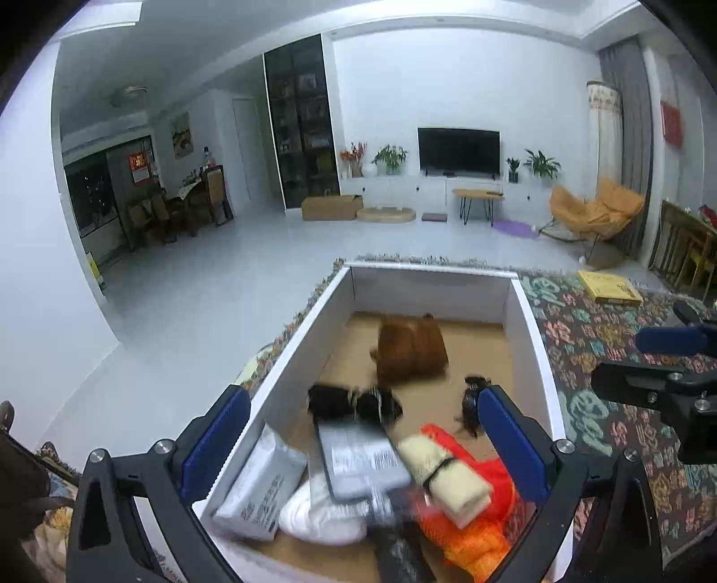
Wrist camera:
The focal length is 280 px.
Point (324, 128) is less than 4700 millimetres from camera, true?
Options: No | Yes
Yes

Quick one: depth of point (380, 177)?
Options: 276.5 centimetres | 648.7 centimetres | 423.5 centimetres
276.5 centimetres

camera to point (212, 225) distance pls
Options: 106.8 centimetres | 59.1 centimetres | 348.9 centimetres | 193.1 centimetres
348.9 centimetres

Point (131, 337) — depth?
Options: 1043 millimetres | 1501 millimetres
1501 millimetres

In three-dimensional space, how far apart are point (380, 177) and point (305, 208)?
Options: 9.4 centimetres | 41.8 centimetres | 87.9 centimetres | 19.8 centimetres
87.9 centimetres

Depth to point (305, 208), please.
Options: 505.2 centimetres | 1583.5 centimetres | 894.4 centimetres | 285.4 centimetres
285.4 centimetres

